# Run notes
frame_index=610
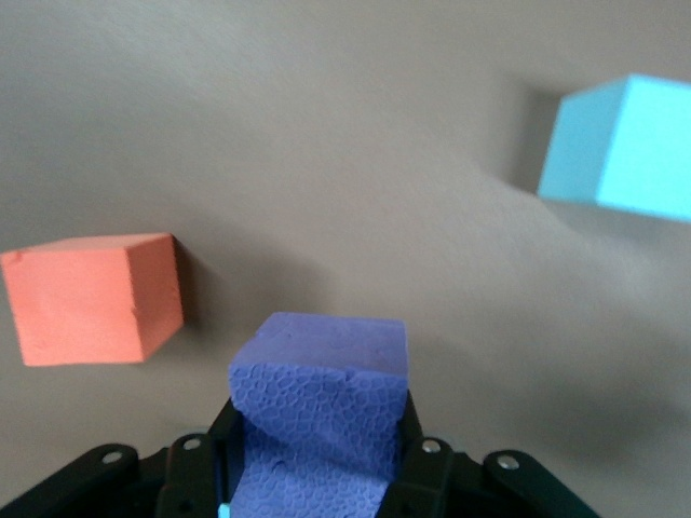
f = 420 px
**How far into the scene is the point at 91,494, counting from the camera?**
It's about 9 centimetres away.

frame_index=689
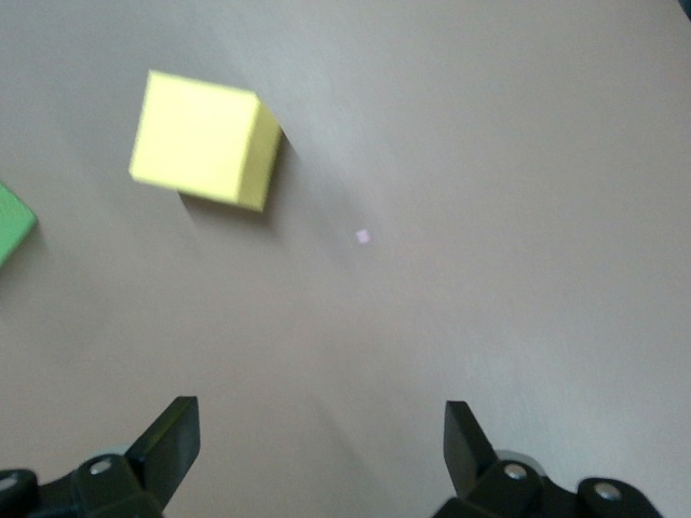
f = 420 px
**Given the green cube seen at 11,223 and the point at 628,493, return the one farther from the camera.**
The green cube seen at 11,223 is further away.

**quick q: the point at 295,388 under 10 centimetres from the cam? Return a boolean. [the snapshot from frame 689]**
false

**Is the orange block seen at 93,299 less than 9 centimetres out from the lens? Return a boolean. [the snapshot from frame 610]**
false

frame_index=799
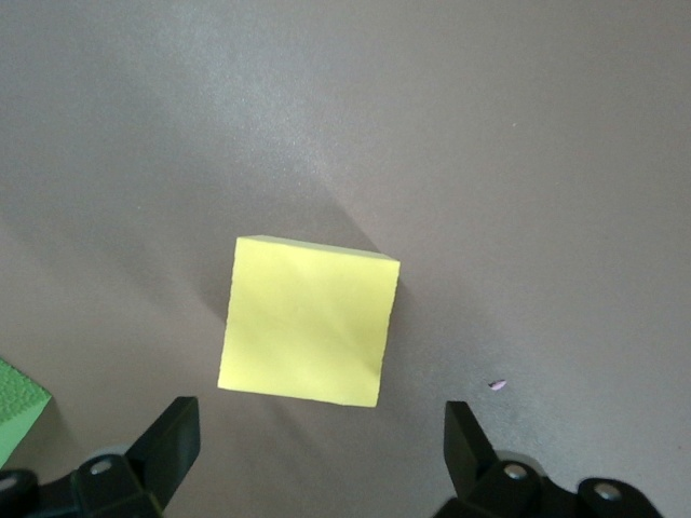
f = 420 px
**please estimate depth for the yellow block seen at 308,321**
It's roughly 16 centimetres from the lens.

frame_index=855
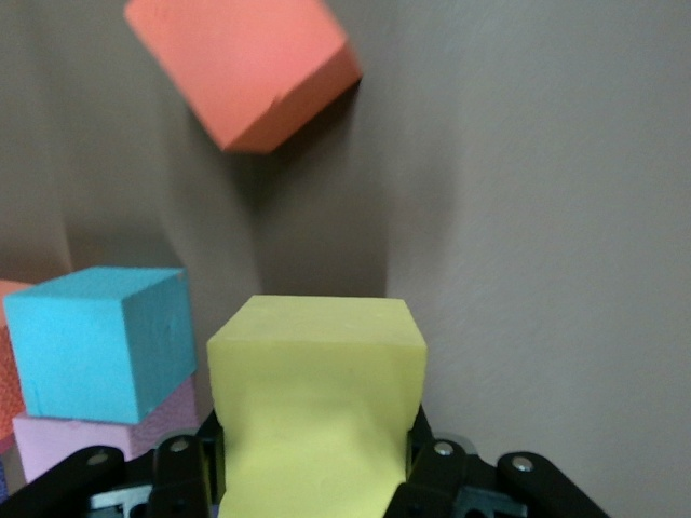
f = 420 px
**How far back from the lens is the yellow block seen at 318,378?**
Roughly 12 centimetres from the viewpoint.

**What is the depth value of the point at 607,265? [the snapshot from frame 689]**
28 centimetres or so.

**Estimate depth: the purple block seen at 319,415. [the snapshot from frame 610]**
About 13 centimetres.

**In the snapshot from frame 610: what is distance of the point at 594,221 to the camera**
Looks like 26 centimetres.

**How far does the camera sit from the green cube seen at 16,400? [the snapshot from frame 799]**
Estimated at 21 centimetres.

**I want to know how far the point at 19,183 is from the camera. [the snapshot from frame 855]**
24 centimetres, roughly.

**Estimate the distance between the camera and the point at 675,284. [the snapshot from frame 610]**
Estimated at 27 centimetres.

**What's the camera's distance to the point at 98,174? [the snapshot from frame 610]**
It's roughly 25 centimetres from the lens.

